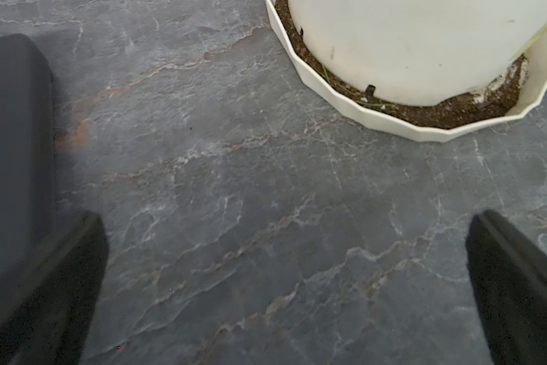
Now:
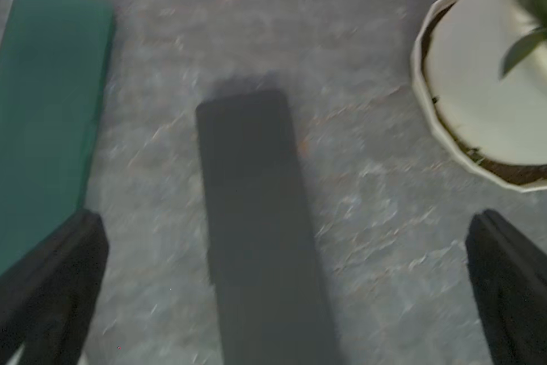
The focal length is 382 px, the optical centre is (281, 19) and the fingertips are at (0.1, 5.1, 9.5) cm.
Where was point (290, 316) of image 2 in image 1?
out of view
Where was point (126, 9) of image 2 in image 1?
out of view
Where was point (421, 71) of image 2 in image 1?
[280, 4]
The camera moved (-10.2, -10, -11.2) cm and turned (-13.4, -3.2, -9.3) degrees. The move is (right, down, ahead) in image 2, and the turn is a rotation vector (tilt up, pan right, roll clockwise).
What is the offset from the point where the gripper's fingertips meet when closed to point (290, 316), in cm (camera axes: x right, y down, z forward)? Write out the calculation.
Same point in image 1: out of view, so can't triangulate
Depth ≈ 25.1 cm
Right of the camera ≈ 0.5 cm
Down from the camera ≈ 18.2 cm
Offset = (right, down, depth) - fingertips = (0.5, 18.2, 25.1) - (0.1, 5.1, 9.5) = (0.4, 13.1, 15.6) cm
Between the fingers? no
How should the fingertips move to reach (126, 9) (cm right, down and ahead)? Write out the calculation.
Same point in image 1: out of view, so can't triangulate
Depth ≈ 32.0 cm
Right of the camera = (x - centre x) * depth / focal length = (126 - 281) * 32.0 / 382 = -13.0 cm
Down from the camera = (y - centre y) * depth / focal length = (9 - 19) * 32.0 / 382 = -0.8 cm
Offset = (right, down, depth) - fingertips = (-13.0, -0.8, 32.0) - (0.1, 5.1, 9.5) = (-13.1, -5.9, 22.5) cm
Between the fingers? no
